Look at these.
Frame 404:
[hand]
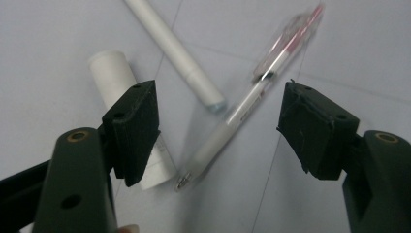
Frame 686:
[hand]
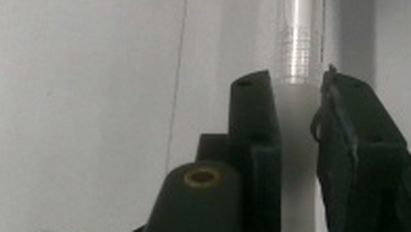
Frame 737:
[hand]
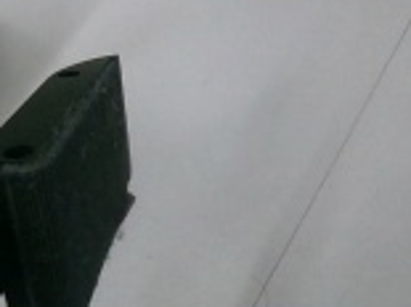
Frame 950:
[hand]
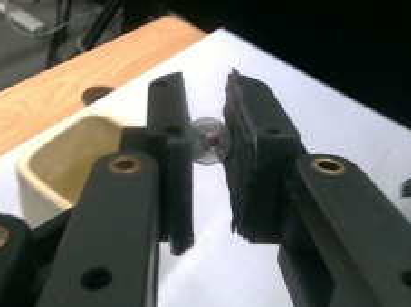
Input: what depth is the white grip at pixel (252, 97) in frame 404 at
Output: 13.1cm
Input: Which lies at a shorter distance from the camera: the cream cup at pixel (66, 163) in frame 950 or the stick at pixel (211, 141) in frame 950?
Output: the stick
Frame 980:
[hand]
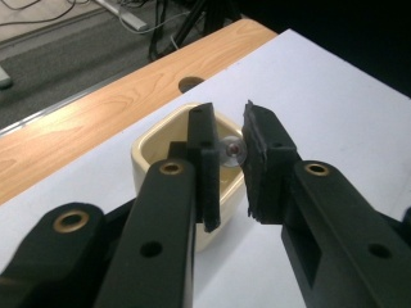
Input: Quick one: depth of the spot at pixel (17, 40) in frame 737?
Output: 22.4cm
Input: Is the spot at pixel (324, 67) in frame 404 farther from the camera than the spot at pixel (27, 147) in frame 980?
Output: no
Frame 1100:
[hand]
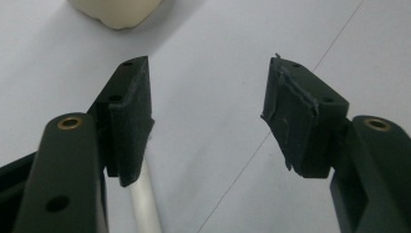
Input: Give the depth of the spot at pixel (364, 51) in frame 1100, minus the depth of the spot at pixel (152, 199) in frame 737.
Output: 3.0cm
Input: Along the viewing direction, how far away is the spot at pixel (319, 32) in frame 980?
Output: 115.0cm
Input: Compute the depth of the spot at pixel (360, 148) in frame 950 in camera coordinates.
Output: 49.6cm
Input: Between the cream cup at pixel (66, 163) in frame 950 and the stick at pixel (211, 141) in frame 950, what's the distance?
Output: 20.4cm
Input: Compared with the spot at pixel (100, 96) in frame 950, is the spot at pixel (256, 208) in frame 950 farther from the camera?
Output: no
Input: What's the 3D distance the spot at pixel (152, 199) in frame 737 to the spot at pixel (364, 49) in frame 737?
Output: 9.2cm
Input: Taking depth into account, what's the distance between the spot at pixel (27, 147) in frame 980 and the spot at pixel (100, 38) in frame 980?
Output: 137.0cm
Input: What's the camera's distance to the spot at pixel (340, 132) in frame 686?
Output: 8.6cm
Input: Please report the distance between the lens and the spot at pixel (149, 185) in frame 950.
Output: 7.5cm
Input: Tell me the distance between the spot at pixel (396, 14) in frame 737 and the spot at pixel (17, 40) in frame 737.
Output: 14.2cm
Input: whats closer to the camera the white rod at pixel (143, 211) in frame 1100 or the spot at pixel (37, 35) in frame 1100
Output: the white rod at pixel (143, 211) in frame 1100
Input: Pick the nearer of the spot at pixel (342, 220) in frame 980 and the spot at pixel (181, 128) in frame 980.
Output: the spot at pixel (342, 220) in frame 980
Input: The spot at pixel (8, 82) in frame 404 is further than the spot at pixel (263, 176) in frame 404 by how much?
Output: 2.8cm
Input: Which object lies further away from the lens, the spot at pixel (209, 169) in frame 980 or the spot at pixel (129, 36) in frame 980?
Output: the spot at pixel (129, 36) in frame 980
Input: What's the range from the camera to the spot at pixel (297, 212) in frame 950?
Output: 8.4cm
